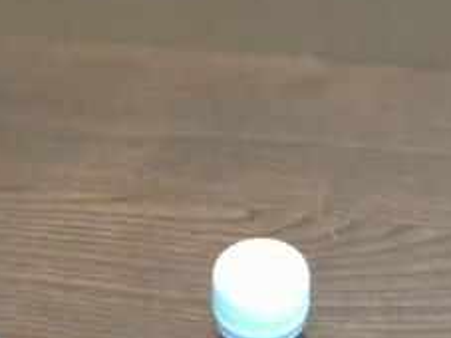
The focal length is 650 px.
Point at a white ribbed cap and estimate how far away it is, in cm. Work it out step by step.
Pixel: (259, 267)
Edges: (213, 294), (308, 294)
Apparent span = 308 - 213 = 95 px
Real span ≈ 2.8 cm
Depth = focal length · real span / apparent span = 650 · 2.8 / 95 = 19.2 cm
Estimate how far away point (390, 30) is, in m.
0.59
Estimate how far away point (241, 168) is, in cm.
44.6
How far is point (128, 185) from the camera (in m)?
0.42
